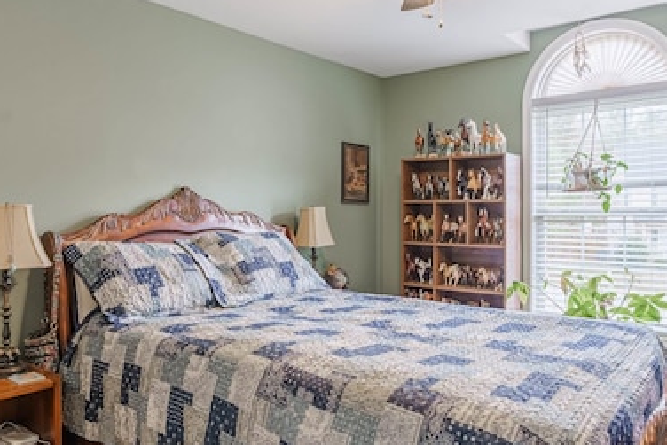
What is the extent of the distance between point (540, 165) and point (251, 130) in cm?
217

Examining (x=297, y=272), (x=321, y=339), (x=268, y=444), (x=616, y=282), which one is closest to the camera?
(x=268, y=444)

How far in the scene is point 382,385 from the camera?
1.63m

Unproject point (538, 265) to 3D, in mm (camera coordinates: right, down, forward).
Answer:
(1517, 321, 4433)

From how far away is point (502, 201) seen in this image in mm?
4246

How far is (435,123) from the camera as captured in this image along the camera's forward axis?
192 inches

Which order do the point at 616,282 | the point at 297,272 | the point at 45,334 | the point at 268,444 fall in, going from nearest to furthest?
1. the point at 268,444
2. the point at 45,334
3. the point at 297,272
4. the point at 616,282

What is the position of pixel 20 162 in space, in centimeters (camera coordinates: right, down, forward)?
(-152, -29, 268)

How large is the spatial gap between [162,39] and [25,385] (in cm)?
208

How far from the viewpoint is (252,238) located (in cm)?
342

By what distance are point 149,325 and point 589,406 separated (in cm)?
169

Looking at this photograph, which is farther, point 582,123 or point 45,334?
point 582,123

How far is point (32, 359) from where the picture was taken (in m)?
2.49

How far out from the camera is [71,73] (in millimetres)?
2883

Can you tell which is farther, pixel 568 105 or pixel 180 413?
pixel 568 105

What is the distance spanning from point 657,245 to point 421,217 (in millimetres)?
1623

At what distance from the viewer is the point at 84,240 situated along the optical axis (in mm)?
2814

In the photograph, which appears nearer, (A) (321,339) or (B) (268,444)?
(B) (268,444)

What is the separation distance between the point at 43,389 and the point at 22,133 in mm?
1227

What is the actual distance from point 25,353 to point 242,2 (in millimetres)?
2216

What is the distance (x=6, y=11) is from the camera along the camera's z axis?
8.63 feet

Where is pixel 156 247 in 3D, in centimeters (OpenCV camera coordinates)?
(-92, 13, 290)

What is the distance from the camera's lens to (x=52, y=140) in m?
2.80
